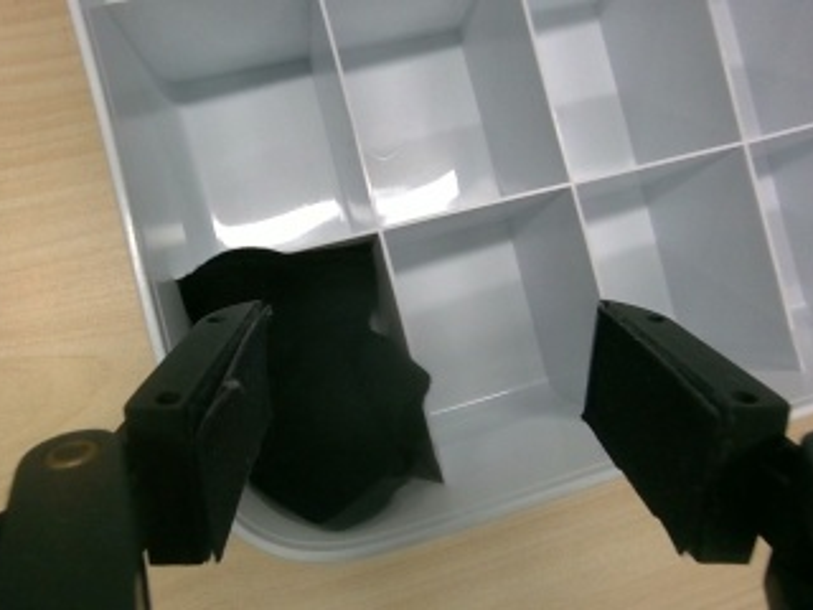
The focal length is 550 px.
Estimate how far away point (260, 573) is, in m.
0.206
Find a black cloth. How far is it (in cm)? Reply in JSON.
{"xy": [346, 446], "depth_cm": 14.1}
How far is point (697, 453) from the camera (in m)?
0.070
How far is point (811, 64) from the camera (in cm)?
21.1
